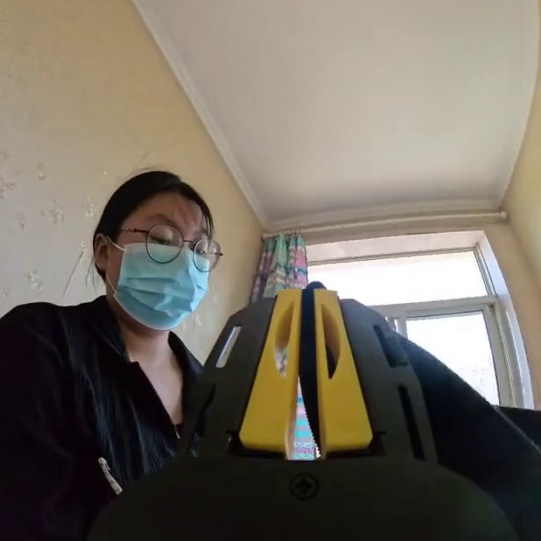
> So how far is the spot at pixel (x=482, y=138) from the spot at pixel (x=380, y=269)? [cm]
142.9 centimeters
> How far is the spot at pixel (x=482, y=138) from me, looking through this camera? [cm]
123.2 centimeters
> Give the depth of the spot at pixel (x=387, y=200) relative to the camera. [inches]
80.1 inches
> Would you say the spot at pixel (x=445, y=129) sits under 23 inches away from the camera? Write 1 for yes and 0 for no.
0
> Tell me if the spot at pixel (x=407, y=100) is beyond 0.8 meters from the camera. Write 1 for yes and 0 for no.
1
